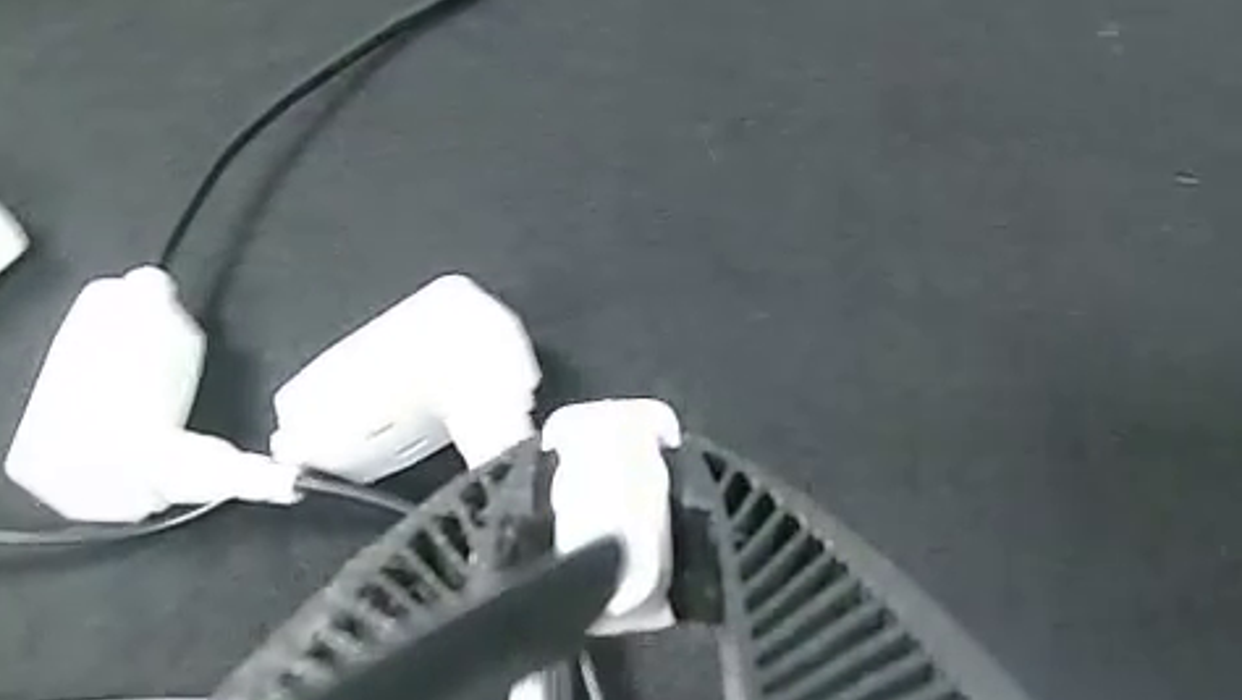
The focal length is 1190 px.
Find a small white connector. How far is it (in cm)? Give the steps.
Pixel: (444, 368)
Opposite edges: (298, 466), (524, 333)
Apparent size = √((524 - 298)² + (466 - 333)²) = 262 px
Real size ≈ 5.6 cm
Distance = focal length · real size / apparent size = 1190 · 5.6 / 262 = 25.4 cm
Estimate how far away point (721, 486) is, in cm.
12.0
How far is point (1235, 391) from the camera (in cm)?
23.6
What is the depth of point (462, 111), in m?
0.308
